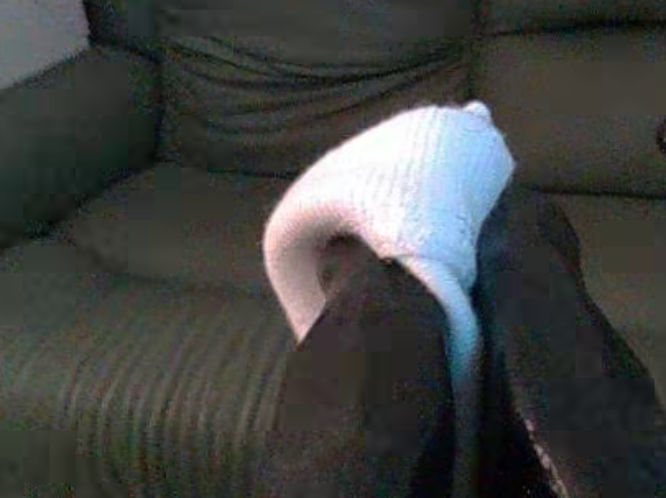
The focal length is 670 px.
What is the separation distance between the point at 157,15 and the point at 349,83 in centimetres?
32.4

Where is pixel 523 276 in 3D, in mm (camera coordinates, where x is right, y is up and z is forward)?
(21, -3, 71)

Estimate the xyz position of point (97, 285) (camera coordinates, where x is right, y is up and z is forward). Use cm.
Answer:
(-26.4, -4.0, 78.9)

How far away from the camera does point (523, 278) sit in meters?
0.071

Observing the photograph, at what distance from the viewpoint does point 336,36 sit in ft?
3.006

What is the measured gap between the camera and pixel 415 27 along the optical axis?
0.906 metres

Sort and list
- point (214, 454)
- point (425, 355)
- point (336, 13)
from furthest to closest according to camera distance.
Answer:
point (336, 13)
point (214, 454)
point (425, 355)

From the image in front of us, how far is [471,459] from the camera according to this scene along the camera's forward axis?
71mm

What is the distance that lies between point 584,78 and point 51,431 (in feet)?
2.477

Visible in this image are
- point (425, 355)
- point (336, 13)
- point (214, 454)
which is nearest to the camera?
point (425, 355)

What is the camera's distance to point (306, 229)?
0.088 metres

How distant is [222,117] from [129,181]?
6.39 inches

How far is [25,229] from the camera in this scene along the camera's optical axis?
85.6cm

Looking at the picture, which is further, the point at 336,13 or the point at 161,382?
the point at 336,13

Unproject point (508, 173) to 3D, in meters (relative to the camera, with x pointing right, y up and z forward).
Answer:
(0.024, 0.010, 0.088)

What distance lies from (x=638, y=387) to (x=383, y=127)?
0.046 m

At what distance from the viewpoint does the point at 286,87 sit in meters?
0.950

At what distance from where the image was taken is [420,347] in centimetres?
6.4

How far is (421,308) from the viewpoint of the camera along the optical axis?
0.223ft

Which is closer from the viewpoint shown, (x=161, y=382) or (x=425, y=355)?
(x=425, y=355)

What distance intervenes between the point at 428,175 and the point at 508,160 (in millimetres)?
18

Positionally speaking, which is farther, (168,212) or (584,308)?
(168,212)

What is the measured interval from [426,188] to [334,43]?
888 millimetres
